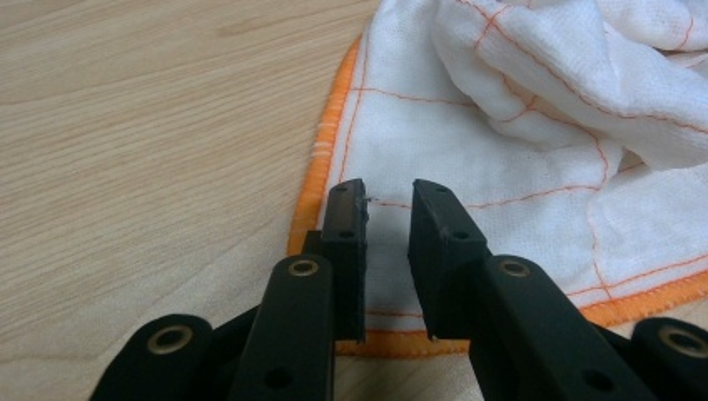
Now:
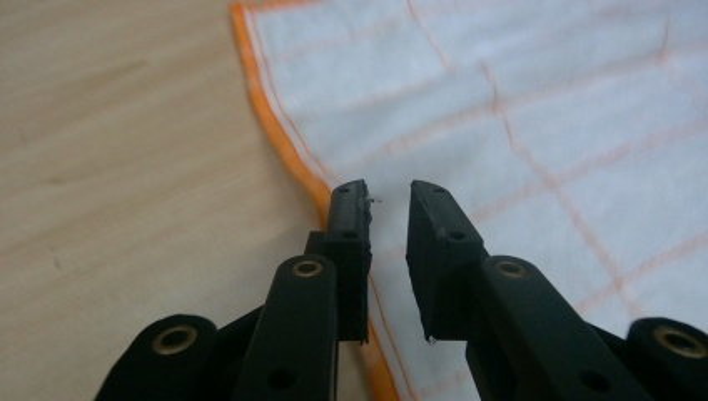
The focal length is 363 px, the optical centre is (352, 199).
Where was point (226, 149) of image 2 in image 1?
[187, 84]
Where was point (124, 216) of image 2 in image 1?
[61, 145]
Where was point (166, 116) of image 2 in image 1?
[125, 45]
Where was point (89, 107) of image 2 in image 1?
[40, 30]
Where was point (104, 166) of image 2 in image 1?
[47, 91]
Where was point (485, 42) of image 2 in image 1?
out of view
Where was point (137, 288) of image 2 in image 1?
[63, 222]
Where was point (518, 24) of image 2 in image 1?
out of view
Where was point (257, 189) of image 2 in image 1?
[216, 128]
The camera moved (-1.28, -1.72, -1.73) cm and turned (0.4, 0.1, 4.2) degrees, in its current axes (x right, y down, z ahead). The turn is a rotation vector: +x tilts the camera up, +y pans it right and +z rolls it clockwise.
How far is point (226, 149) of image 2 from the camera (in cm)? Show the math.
Same point in image 1: (187, 84)
Lens distortion: small
Corrected for the turn = (187, 84) rotated by (-0.4, -0.1, -4.2) degrees = (179, 99)
Shift in y = 99 - 149 = -50 px
Pixels from centre = 99 - 199 = -100 px
Depth = (focal length * move down - pixels from centre * move ahead) / shift = (363 * (-1.72) - (-100) * (-1.73)) / (-50) = (-624.36 - 173) / (-50) = -797.36 / (-50) = 15.9 cm
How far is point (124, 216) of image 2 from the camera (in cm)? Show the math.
Same point in image 1: (61, 145)
Lens distortion: small
Corrected for the turn = (61, 145) rotated by (-0.4, -0.1, -4.2) degrees = (57, 169)
Shift in x = 57 - 124 = -67 px
Pixels from centre = 57 - 352 = -295 px
Depth = (focal length * move right - pixels from centre * move ahead) / shift = (363 * (-1.28) - (-295) * (-1.73)) / (-67) = (-464.64 - 510.35) / (-67) = -974.99 / (-67) = 14.6 cm
